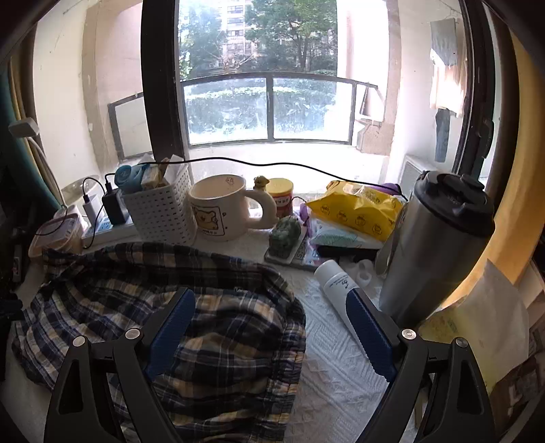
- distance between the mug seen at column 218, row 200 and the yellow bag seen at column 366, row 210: 8.3in.
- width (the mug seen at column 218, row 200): 4.7in.
